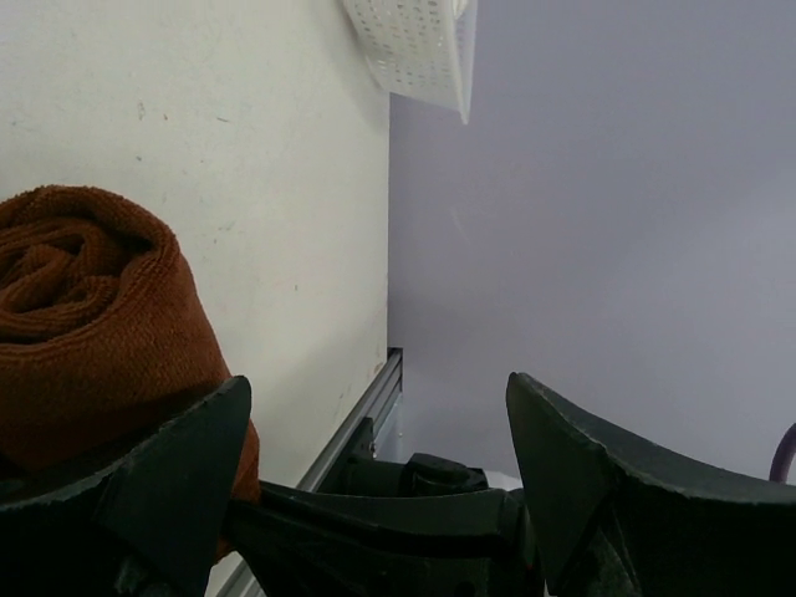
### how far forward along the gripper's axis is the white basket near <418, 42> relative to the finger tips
~37.8 cm

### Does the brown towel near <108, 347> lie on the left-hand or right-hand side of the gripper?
left

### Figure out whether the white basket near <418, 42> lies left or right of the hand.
right

